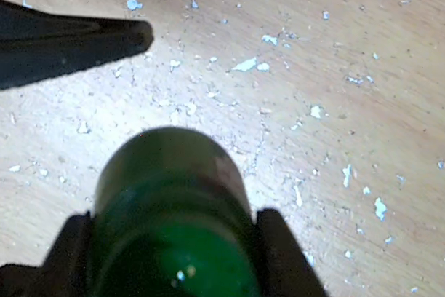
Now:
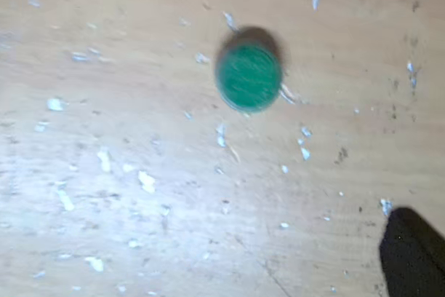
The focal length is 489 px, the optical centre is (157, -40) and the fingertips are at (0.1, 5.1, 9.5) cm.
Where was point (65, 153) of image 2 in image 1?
[311, 157]
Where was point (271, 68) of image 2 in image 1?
out of view
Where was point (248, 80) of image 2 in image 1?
out of view
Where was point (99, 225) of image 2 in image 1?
[321, 227]
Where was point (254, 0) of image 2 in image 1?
out of view
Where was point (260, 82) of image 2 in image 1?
out of view
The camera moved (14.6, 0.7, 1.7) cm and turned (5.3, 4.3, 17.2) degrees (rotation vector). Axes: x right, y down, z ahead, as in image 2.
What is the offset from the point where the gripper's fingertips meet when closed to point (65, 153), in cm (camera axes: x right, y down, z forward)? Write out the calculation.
In image 1: (311, 157)
Lens distortion: small
Corrected for the turn = (311, 157) rotated by (-5.3, -4.3, -17.2) degrees = (335, 155)
Shift in x = 335 - 65 = 270 px
Pixels from centre = 335 - 157 = 178 px
Depth = (focal length · move right - pixels from centre · move ahead) / shift = (489 · 14.6 - 178 · 1.7) / 270 = (7139.4 - 302.6) / 270 = 6836.8 / 270 = 25.3 cm
Right of the camera ≈ -4.8 cm
Down from the camera ≈ 9.3 cm
Offset = (right, down, depth) - fingertips = (-4.8, 9.3, 25.3) - (0.1, 5.1, 9.5) = (-4.9, 4.2, 15.8) cm
Between the fingers? no
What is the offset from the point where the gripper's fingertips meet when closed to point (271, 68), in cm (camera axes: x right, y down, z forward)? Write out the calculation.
In image 1: out of view, so can't triangulate
Depth ≈ 23.5 cm
Right of the camera ≈ 5.5 cm
Down from the camera ≈ 4.8 cm
Offset = (right, down, depth) - fingertips = (5.5, 4.8, 23.5) - (0.1, 5.1, 9.5) = (5.4, -0.3, 14.0) cm
Between the fingers? no
